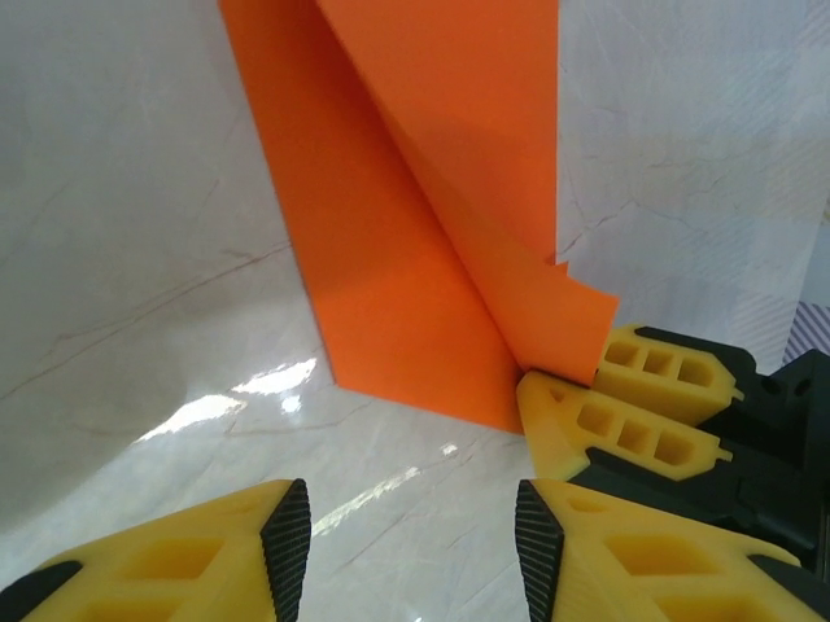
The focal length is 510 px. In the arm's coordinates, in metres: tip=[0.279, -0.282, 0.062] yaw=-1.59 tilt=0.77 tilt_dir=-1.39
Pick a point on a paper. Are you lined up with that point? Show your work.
Paper: pixel (415, 246)
Where the gripper would land, going straight down: (285, 418)
Offset right in the image ≈ 0.040 m
Offset up in the image ≈ 0.037 m
Image right, in the arm's axes = (cos(yaw), sin(yaw)) = (cos(-1.59), sin(-1.59)) = (-0.019, -1.000)
Image up, in the arm's axes = (-sin(yaw), cos(yaw)) = (1.000, -0.019)
Move = offset right × image right + offset up × image up = 0.040 × (-0.019, -1.000) + 0.037 × (1.000, -0.019) = (0.036, -0.041) m
Goal = tip + move = (0.279, -0.282) + (0.036, -0.041) = (0.315, -0.323) m
Distance to move = √(0.036² + (-0.041)²) = 0.055 m
Lined up (within 0.02 m)? 0.055 ≥ 0.02, so no
